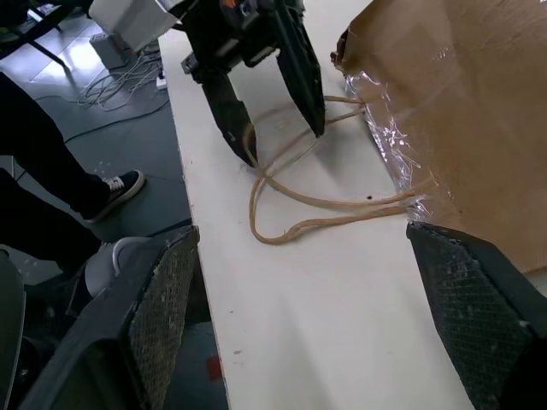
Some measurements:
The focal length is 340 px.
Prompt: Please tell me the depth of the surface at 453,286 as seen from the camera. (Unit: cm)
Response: 7.6

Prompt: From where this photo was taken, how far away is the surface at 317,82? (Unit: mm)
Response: 196

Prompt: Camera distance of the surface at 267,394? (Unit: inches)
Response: 6.6

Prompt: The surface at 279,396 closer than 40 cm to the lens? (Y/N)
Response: Y

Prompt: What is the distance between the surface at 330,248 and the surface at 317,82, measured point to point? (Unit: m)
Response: 0.099

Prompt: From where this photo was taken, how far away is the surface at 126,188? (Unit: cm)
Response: 123.1

